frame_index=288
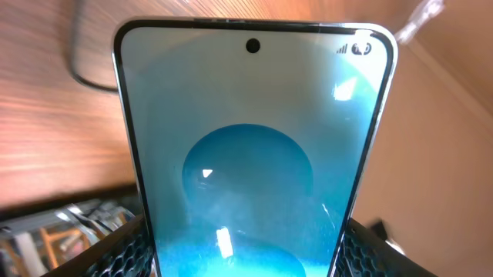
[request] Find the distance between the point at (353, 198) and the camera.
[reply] 7.8 cm
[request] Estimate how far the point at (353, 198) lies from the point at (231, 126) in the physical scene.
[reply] 4.5 cm
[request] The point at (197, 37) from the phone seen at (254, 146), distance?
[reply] 3.2 cm
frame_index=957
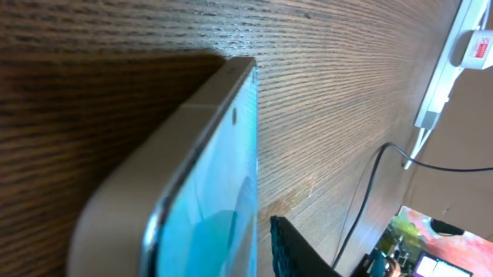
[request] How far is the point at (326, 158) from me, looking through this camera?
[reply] 16.5 cm
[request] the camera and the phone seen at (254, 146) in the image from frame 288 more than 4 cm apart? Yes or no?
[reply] yes
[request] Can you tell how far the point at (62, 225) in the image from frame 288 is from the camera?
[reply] 37.8 cm
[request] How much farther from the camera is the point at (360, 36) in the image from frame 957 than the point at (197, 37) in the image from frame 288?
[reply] 8.0 cm
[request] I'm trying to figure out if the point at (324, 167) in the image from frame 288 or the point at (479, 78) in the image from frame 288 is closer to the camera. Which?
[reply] the point at (324, 167) in the image from frame 288
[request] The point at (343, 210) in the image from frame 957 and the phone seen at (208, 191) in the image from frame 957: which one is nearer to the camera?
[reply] the phone seen at (208, 191) in the image from frame 957
